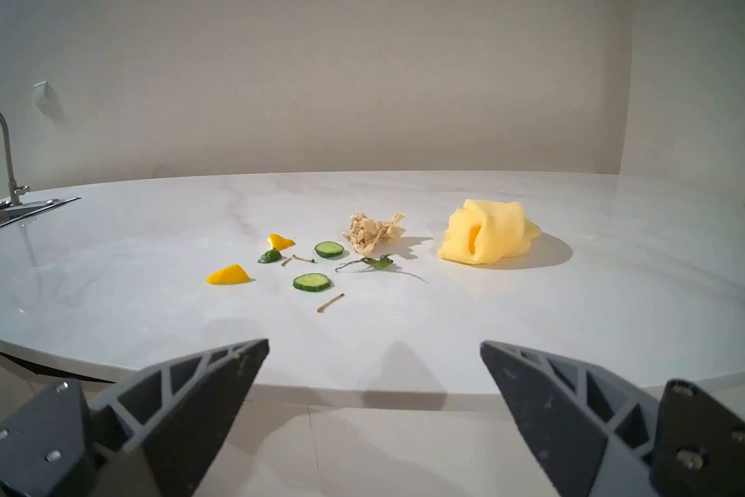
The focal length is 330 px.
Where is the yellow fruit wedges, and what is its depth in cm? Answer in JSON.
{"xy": [228, 274], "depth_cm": 26.2}
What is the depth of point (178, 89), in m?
0.98
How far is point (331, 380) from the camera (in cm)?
15.6
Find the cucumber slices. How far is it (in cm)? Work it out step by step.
Pixel: (311, 282)
Edges: (292, 282), (331, 282)
Size in pixels = 331 − 292 = 39 px
Physical size ≈ 3.0 cm
Depth = focal length × physical size / size in pixels = 330 × 3.0 / 39 = 25.4 cm
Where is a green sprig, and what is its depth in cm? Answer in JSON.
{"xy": [374, 263], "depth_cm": 28.8}
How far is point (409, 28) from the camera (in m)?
0.93
